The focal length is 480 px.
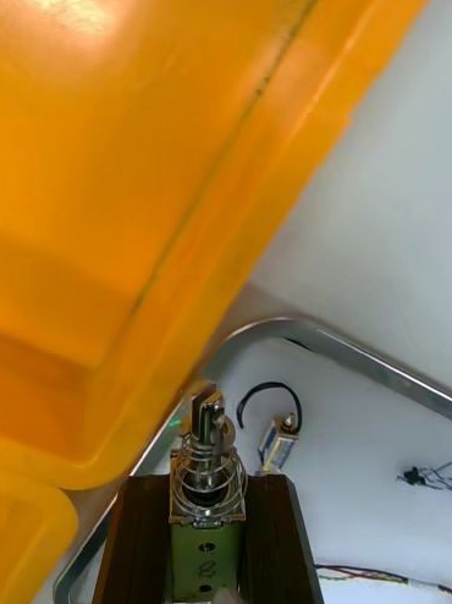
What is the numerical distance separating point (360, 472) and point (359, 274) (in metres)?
0.14

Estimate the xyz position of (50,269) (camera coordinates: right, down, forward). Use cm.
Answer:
(-9.0, -1.7, 24.3)

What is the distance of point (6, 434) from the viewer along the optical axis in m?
0.21

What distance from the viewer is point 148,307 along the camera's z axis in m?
0.24

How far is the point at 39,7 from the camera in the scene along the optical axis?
19.2 cm

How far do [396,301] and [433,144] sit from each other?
0.09 meters

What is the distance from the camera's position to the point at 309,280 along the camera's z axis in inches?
10.45

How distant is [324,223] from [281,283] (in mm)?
40

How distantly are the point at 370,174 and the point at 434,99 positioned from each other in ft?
0.15

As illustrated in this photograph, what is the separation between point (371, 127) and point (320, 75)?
8.2 centimetres

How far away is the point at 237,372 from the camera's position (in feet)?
0.92

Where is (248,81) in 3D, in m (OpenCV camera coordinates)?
(0.011, -0.102, 0.215)

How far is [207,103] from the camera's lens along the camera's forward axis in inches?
8.55

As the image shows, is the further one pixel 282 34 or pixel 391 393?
pixel 391 393

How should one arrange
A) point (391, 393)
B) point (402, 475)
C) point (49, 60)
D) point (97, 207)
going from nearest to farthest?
1. point (49, 60)
2. point (97, 207)
3. point (391, 393)
4. point (402, 475)

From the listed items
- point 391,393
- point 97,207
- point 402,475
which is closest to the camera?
point 97,207

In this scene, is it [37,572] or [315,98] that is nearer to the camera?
[315,98]

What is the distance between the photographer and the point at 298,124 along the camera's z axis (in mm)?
163

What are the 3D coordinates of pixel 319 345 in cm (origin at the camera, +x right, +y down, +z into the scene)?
(4.8, 2.2, 25.1)

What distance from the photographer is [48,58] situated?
0.20 m

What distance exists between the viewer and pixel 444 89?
0.754 feet

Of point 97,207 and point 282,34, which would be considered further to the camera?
point 97,207
